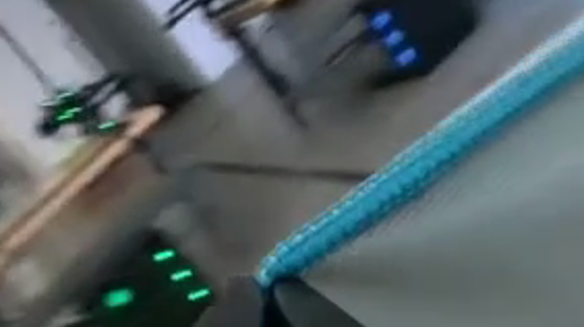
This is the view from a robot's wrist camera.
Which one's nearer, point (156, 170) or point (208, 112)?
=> point (156, 170)
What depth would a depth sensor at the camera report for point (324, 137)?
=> 3.71 metres
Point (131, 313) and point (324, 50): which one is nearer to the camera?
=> point (131, 313)
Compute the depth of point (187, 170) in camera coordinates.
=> 3.24 metres
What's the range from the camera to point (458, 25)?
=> 3.62 metres
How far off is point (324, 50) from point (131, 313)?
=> 1.78 metres
